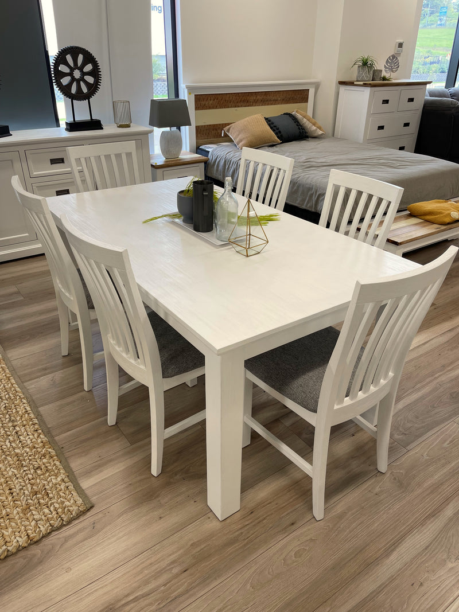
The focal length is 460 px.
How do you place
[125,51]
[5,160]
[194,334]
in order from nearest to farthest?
[194,334] → [5,160] → [125,51]

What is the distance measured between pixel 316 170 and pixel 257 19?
204 centimetres

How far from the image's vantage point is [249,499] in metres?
1.68

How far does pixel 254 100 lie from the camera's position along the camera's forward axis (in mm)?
4785

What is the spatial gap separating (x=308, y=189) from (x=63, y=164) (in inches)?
72.3

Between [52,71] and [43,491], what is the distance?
321 centimetres

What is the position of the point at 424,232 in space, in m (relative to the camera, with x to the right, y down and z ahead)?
(1.29, -0.49, 3.06)

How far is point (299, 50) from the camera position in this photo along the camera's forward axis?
5.05 meters

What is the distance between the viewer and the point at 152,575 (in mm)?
1430

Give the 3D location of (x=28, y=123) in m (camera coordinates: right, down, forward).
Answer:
(-1.62, -1.47, 3.73)

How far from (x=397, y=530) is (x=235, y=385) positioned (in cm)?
80

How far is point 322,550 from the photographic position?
1506 millimetres

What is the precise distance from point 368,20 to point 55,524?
18.3ft

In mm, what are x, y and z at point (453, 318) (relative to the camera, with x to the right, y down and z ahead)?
(1374, 74, 2838)

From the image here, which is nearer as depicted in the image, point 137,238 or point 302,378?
point 302,378

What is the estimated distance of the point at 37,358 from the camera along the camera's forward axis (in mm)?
2416

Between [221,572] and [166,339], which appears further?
[166,339]

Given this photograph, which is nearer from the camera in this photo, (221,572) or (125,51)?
(221,572)

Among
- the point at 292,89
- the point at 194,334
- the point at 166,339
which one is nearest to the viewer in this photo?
the point at 194,334

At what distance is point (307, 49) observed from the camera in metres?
5.13

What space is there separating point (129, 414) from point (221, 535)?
722mm

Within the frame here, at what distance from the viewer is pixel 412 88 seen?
5.19 m

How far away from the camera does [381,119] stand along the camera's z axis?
505cm
